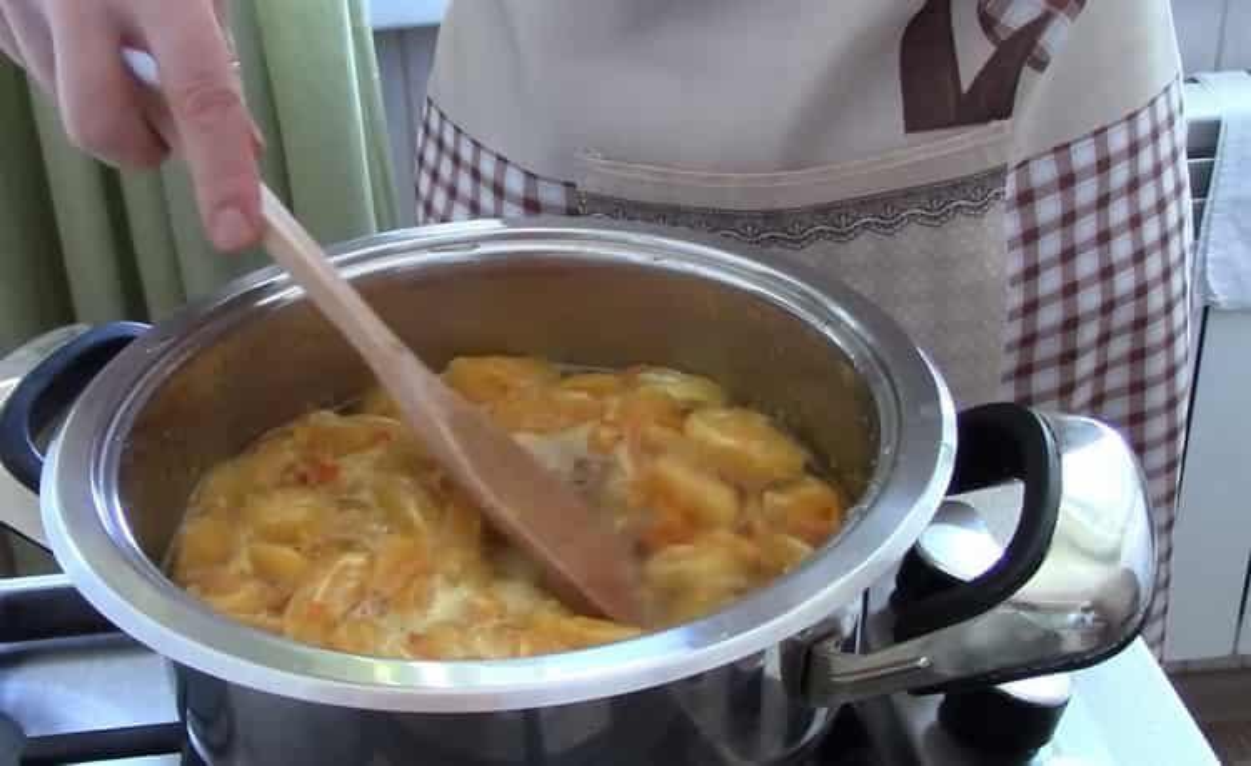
Taking its longest dimension, the sliced potato seen at (746, 446) measures about 4.3 cm.
